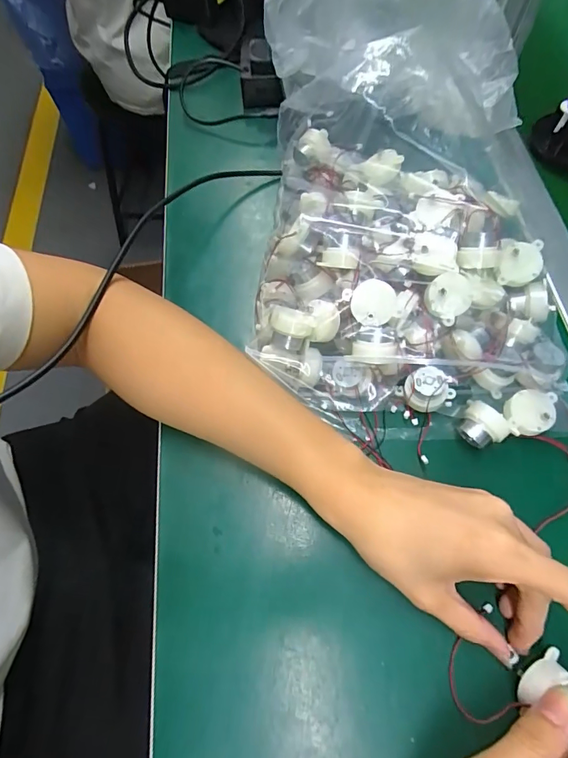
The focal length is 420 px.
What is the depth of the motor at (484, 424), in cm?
30.2
